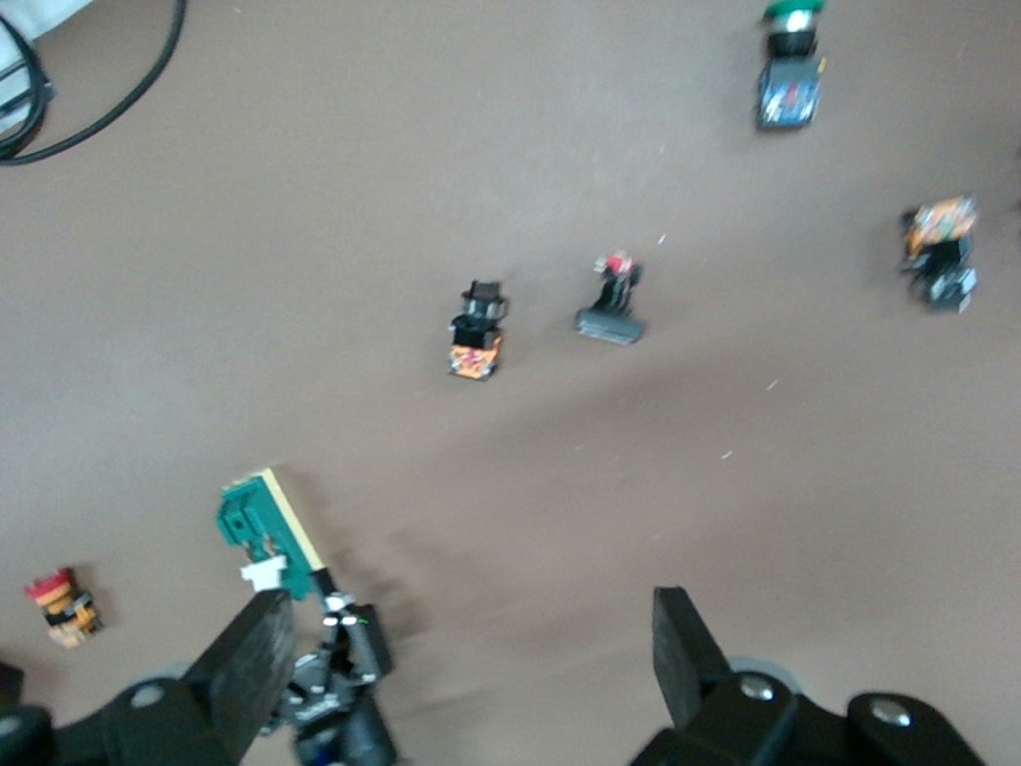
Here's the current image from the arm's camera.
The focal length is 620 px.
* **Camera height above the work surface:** 502 millimeters
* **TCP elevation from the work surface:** 361 millimeters
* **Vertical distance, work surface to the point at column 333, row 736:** 98 millimeters
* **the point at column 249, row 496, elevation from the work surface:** 38 millimeters
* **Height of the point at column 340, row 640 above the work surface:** 58 millimeters
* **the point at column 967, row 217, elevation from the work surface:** 25 millimeters
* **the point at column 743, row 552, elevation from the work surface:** 0 millimeters
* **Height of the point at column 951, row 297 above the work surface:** 24 millimeters
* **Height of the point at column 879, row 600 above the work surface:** 0 millimeters
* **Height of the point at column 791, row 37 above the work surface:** 25 millimeters
